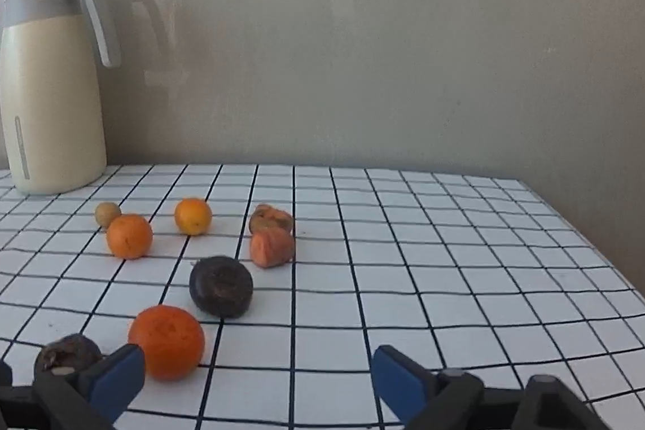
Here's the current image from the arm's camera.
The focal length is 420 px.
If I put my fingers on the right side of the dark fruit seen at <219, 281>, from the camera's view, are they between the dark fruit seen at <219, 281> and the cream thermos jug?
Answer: no
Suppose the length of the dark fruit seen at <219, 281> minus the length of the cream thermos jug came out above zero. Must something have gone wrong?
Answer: yes
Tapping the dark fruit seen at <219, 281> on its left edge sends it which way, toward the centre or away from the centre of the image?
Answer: toward the centre
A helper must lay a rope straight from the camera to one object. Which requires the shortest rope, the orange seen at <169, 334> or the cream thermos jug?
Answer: the orange
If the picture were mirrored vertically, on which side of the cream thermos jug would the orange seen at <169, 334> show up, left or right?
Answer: right
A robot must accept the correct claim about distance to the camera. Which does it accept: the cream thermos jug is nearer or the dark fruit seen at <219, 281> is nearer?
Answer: the dark fruit is nearer
